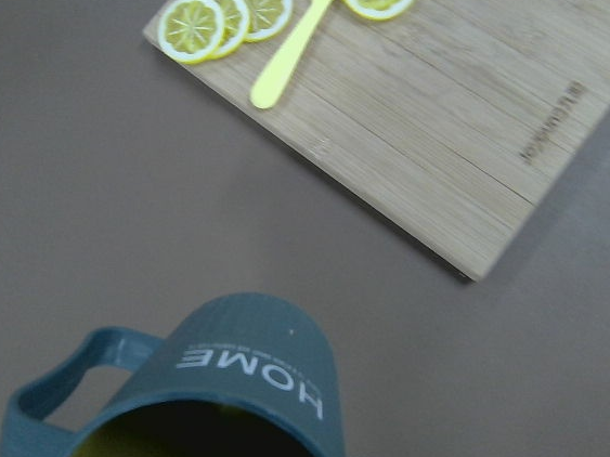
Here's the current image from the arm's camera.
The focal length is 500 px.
So how far is the cup seen at x=244, y=391 from the surface at x=461, y=24?
[A] 33.8 cm
[B] 113.7 cm
[C] 62.0 cm
[D] 208.5 cm
Answer: A
How much deeper does the surface at x=353, y=373 sit in the image than the cup seen at x=244, y=391?
[A] 49.5 cm
[B] 22.5 cm
Answer: B
Camera-to-surface at x=135, y=253 range?
[A] 18.8 cm
[B] 39.4 cm
Answer: B
how far apart the surface at x=496, y=403 and the surface at x=206, y=320
[A] 24.8 cm
[B] 12.2 cm
Answer: A
What's the range from the camera to the surface at x=496, y=403?
[A] 34.1 cm
[B] 15.1 cm
[C] 10.0 cm
[D] 22.6 cm
Answer: A
Need depth of the surface at x=461, y=24 from the camera.
[A] 37.3 cm
[B] 101.2 cm
[C] 22.6 cm
[D] 61.4 cm
Answer: A
What's the depth of the surface at x=581, y=287 in this frame?
[A] 59.9 cm
[B] 19.9 cm
[C] 34.5 cm
Answer: C
Give me the depth of the surface at x=49, y=190.
[A] 41.5 cm
[B] 61.0 cm
Answer: A
